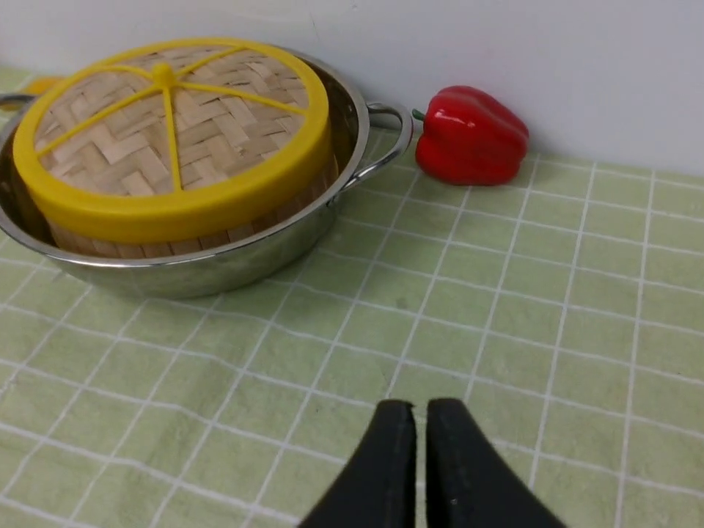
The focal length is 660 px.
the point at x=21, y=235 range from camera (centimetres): 44
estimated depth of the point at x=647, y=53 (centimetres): 49
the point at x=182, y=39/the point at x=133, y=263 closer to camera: point at x=133, y=263
